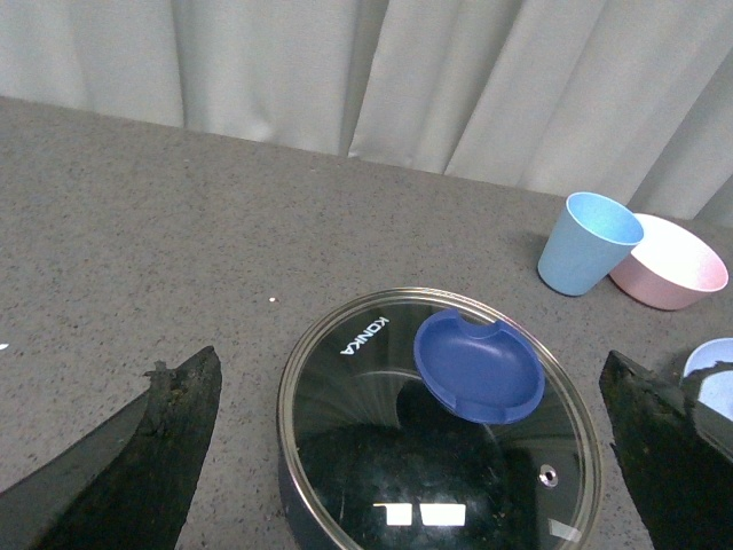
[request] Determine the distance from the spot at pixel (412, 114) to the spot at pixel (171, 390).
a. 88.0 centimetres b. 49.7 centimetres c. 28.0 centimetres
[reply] b.
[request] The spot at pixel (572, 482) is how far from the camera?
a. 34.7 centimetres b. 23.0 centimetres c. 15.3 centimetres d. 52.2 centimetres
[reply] b.
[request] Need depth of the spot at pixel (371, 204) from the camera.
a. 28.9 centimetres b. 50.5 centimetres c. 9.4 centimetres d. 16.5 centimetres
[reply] b.
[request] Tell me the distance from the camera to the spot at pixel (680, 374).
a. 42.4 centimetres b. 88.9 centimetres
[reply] a.
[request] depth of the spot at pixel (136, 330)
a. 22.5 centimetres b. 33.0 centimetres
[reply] b.
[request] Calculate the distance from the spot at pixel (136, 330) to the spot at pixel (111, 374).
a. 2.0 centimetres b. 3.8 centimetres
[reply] b.
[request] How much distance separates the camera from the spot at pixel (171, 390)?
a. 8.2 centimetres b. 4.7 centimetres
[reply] a.
